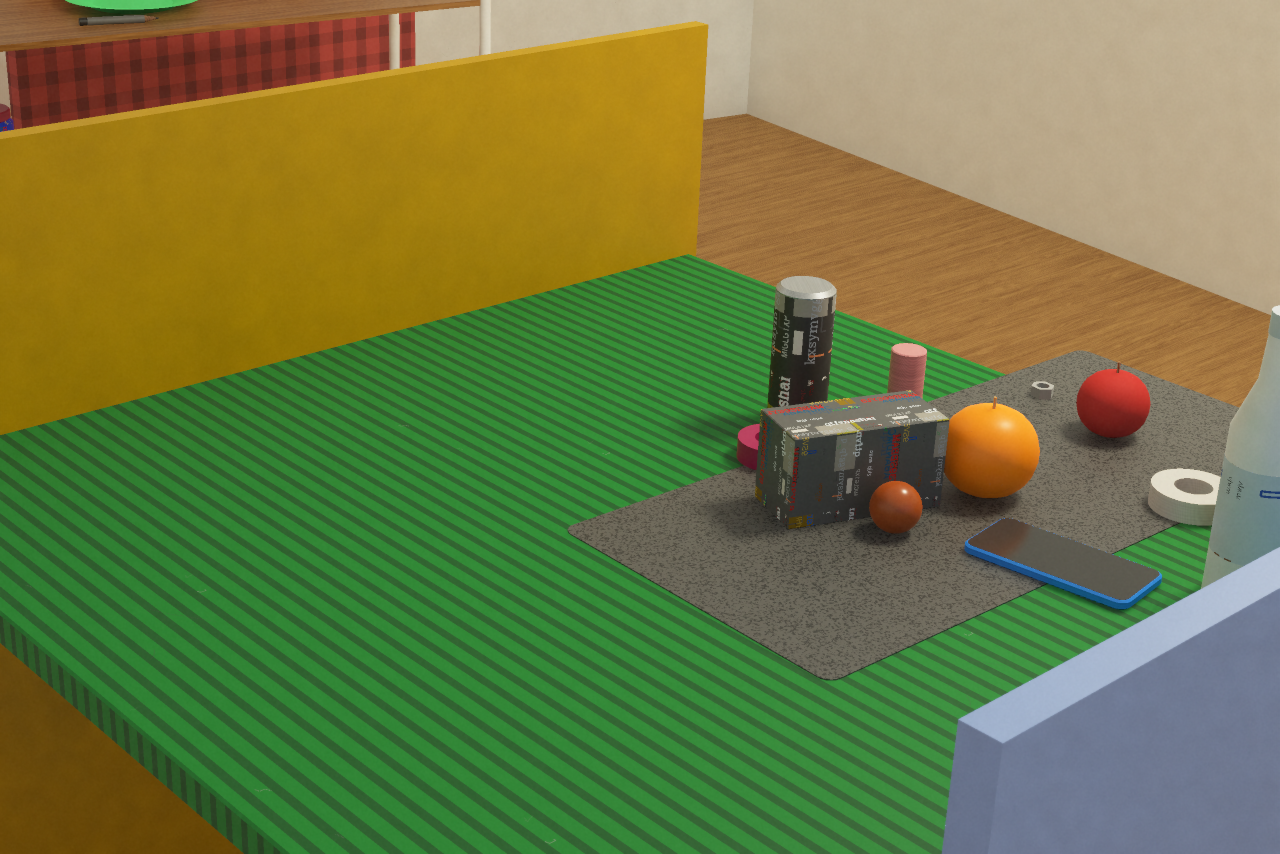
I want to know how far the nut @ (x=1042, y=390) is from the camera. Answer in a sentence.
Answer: That's 183 cm.
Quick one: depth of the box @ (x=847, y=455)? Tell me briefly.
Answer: Looks like 155 cm.
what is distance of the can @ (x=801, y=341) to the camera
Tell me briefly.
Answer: About 170 cm from the camera.
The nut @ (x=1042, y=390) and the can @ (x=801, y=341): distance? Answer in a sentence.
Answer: It's about 27 cm.
